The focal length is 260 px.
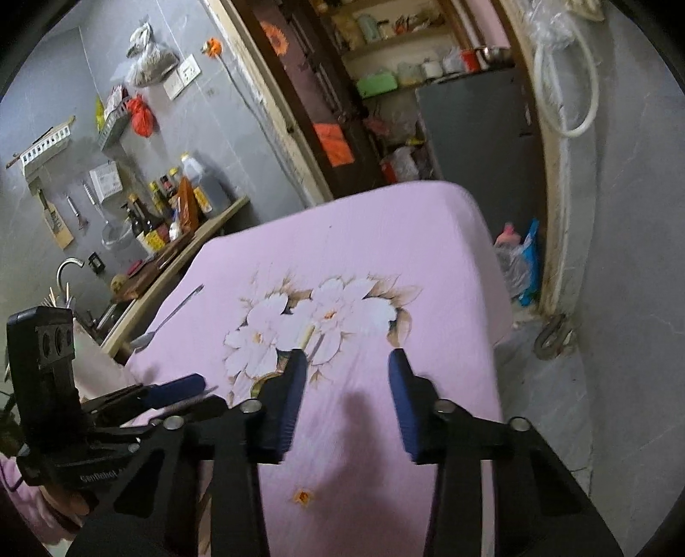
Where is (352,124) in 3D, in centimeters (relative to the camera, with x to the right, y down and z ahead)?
(4.3, -88.8, 122.8)

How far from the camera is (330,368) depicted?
170mm

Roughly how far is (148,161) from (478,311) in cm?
121.4

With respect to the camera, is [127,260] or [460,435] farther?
[127,260]

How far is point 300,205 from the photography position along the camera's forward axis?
30.83 inches

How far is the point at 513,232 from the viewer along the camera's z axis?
957 millimetres

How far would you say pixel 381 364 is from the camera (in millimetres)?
156

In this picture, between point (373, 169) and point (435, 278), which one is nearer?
point (435, 278)

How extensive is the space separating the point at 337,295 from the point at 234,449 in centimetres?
17.3

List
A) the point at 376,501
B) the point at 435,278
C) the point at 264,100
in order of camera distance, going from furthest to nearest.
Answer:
the point at 264,100
the point at 435,278
the point at 376,501

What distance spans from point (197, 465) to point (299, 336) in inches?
5.90

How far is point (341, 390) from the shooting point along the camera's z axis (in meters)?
0.153

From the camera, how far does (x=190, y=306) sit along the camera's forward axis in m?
0.339

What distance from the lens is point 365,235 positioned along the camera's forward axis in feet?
0.902

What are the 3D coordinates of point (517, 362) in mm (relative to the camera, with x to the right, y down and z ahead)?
(608, 257, 754)

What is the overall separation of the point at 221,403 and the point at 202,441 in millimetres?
83

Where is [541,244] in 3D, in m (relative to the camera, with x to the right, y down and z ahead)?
(0.705, -0.159, 0.739)

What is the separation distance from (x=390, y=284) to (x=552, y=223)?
72.5 cm

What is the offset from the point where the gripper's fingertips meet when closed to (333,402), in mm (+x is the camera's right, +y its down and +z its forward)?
(-8, 31, 18)

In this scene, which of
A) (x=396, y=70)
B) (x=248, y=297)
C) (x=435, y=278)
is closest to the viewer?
(x=435, y=278)

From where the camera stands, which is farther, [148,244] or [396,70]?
[396,70]

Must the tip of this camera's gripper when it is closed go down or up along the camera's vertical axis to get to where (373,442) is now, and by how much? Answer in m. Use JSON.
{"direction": "down", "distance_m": 0.043}

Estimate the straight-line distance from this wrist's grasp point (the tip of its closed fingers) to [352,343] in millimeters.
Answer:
49

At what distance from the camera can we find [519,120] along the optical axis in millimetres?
655

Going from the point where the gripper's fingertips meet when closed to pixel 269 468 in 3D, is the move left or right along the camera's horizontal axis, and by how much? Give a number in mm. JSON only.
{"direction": "left", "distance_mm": 45}

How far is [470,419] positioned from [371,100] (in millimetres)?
1933

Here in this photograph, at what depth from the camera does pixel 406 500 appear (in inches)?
3.53
